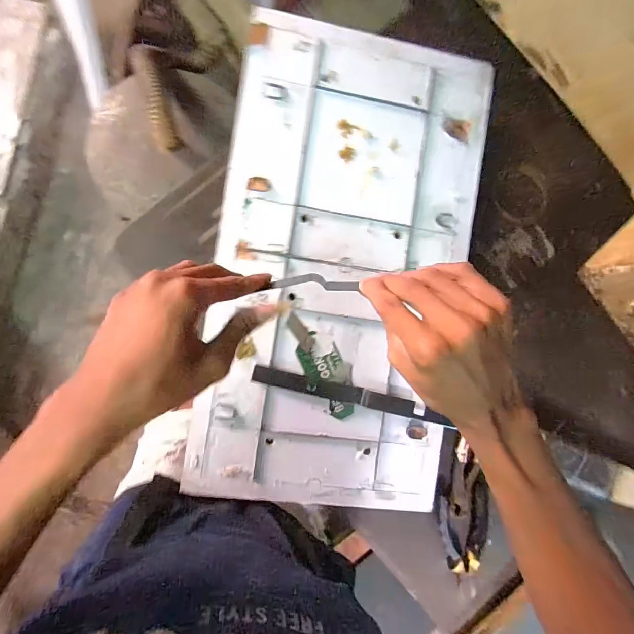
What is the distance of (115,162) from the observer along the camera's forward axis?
31.78 inches

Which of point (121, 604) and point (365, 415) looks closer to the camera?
point (121, 604)

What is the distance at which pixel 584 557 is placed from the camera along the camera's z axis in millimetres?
254

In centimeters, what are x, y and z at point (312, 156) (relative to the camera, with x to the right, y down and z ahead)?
(-0.6, -21.3, 45.6)

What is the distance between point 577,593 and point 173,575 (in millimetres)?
301

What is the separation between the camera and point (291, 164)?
0.451 metres

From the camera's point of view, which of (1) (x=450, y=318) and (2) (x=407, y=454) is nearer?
(1) (x=450, y=318)

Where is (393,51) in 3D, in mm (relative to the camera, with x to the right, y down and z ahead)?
(104, -365, 465)

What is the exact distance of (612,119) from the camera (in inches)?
11.94

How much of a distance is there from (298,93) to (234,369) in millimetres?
370

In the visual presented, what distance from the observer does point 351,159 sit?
1.514 ft

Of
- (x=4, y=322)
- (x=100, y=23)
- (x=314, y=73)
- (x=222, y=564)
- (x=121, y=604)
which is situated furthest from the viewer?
(x=4, y=322)

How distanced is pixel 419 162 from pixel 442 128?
0.060m

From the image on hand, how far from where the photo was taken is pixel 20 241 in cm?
108.9

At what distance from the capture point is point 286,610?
0.902 ft

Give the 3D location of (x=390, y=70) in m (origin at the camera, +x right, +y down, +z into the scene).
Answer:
(0.102, -0.342, 0.471)

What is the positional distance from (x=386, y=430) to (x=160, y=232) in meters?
0.394

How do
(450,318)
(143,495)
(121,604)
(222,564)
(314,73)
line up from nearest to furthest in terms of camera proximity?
(450,318)
(121,604)
(222,564)
(143,495)
(314,73)

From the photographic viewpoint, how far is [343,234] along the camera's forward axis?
1.528ft

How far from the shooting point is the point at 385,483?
1.600 ft

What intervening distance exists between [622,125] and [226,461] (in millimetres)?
542

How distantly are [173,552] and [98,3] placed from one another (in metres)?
1.311

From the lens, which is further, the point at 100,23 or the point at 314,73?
the point at 100,23
